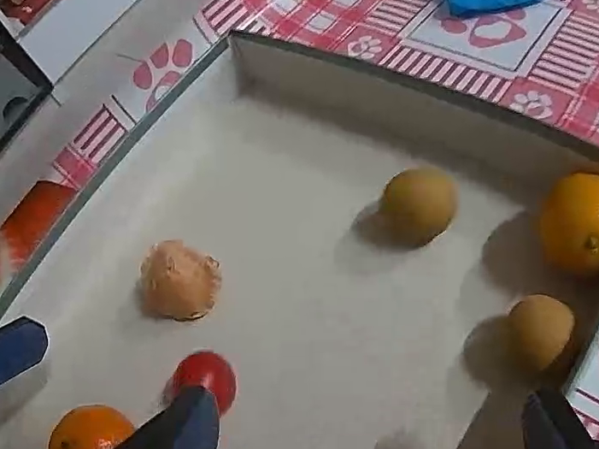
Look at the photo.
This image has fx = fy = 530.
Prompt: Not the length, the width: how wide is the small yellow-tan round fruit near x=418, y=203? Tell me briefly.
Response: 0.029 metres or so.

Prompt: Give me the range from the camera to the small yellow-tan round fruit near x=418, y=203. Tell me briefly.
Response: Depth: 0.185 metres.

Prompt: How far back from the lens is the shallow white tray? Tell me briefly.
Response: Approximately 0.183 metres.

